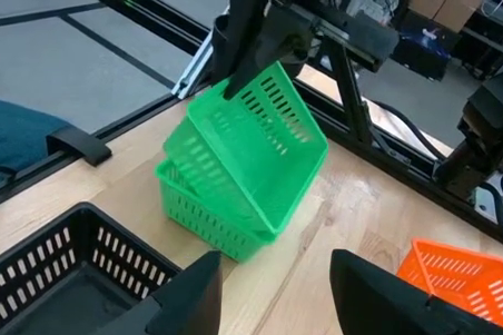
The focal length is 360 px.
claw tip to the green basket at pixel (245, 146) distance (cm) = 27.4
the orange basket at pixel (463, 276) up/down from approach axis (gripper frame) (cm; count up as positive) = -13.9
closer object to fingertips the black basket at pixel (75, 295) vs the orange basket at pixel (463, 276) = black basket
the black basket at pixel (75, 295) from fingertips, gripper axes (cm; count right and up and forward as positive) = [-13.1, -9.8, 12.4]
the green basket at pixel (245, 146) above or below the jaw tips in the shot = above
